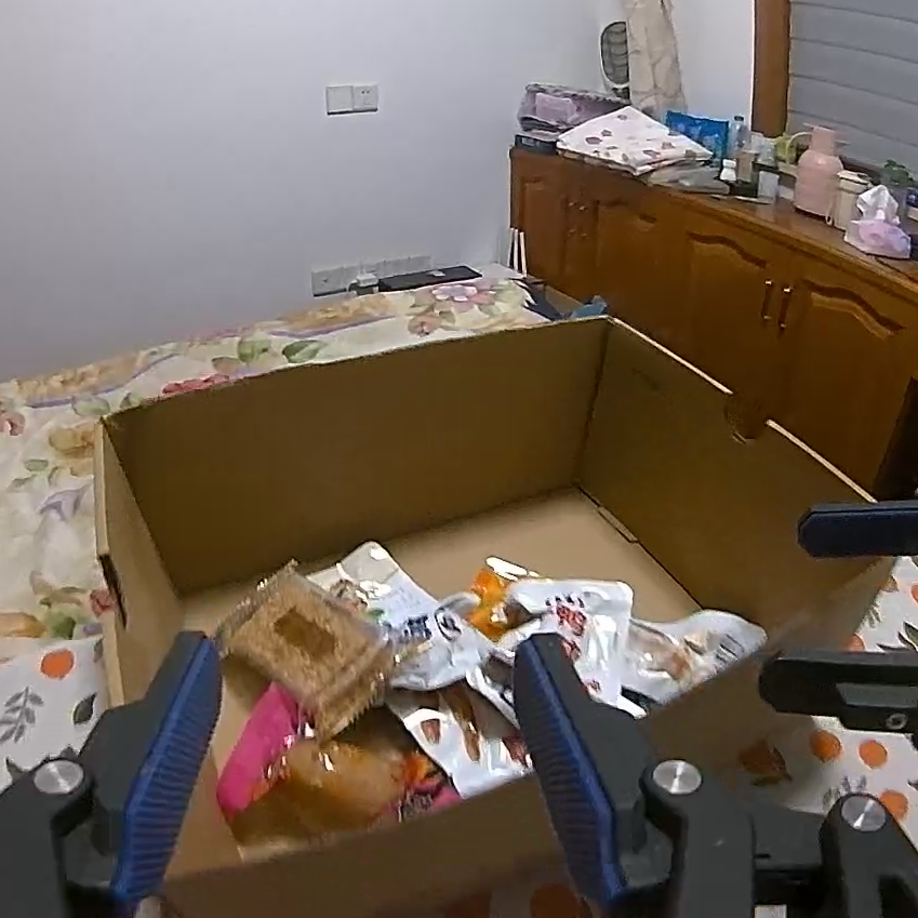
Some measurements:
breadth of the brown biscuit pack:
2 inches.
pink packet position in the image:
[256, 743]
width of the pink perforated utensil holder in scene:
Not found.
open cardboard box pixel:
[375, 451]
